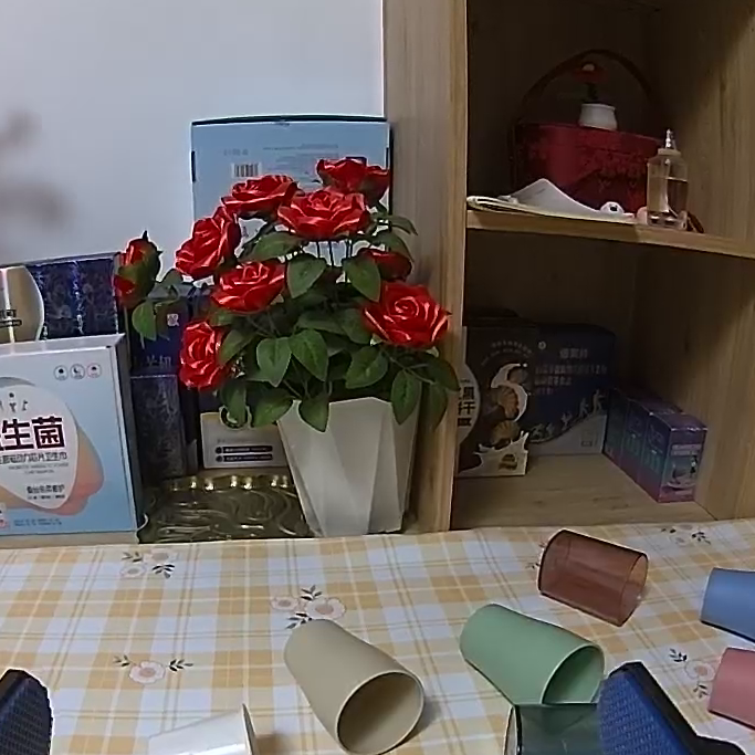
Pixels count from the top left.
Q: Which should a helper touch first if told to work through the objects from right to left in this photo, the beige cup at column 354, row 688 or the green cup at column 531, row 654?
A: the green cup
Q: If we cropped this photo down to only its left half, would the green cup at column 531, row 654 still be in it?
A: no
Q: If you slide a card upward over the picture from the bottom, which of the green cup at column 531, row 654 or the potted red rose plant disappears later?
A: the potted red rose plant
